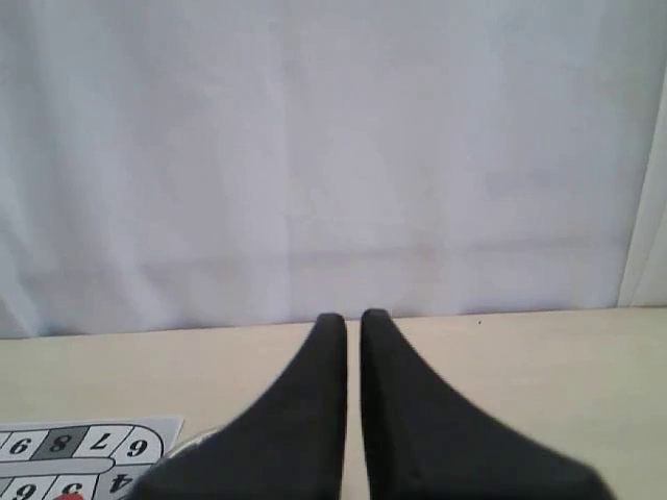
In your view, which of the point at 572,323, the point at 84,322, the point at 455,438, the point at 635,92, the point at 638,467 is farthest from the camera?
the point at 84,322

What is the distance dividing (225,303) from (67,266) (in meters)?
0.238

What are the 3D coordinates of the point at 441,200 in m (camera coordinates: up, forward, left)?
(0.039, 0.696, -0.148)

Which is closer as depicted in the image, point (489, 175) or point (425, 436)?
point (425, 436)

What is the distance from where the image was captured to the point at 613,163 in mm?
665

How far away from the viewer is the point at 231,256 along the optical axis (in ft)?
2.449

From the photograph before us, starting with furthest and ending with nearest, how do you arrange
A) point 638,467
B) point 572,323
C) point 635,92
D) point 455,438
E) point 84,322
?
point 84,322 > point 572,323 > point 635,92 > point 638,467 > point 455,438

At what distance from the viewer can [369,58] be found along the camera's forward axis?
632mm

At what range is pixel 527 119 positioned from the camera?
2.132ft

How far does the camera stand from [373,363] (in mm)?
91

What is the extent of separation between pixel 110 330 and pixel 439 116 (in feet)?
1.929

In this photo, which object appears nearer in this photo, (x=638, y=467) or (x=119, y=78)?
(x=638, y=467)

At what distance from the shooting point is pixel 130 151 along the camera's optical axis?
694 mm

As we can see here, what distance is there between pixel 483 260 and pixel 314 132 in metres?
0.297

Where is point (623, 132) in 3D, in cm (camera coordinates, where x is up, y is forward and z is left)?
(12.1, 65.0, -36.5)

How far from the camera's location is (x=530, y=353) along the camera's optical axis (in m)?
0.653

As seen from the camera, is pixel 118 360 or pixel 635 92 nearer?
pixel 635 92

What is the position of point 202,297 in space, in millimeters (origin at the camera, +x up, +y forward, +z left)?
(-103, 775, 195)

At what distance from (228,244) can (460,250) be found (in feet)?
1.080

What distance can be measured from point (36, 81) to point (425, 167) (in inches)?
20.23

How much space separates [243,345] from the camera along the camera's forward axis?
0.732 metres

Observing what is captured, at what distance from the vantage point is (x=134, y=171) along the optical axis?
705 mm

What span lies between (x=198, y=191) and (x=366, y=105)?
25.7 centimetres
